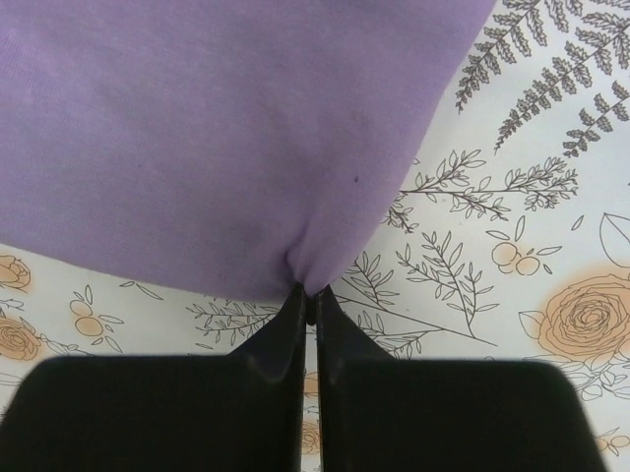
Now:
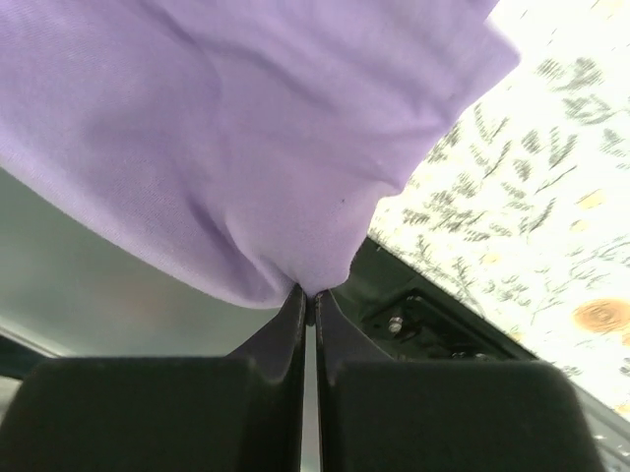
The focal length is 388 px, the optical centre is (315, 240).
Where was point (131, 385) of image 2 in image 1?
on the gripper
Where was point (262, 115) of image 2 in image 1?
out of view
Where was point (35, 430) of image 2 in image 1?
on the gripper
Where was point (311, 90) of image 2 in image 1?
out of view
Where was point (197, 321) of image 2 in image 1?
out of view
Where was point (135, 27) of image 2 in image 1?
out of view
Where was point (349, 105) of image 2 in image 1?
out of view
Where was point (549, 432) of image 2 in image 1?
on the gripper
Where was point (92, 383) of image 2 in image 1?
on the gripper
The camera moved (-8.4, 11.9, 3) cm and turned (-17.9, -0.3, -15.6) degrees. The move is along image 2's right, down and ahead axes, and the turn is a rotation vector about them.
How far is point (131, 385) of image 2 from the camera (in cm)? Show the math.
In image 1: it moves with the camera, so can't triangulate
Estimated depth ≈ 3.3 cm
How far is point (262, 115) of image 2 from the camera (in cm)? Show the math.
In image 1: out of view, so can't triangulate
Estimated depth ≈ 19.6 cm
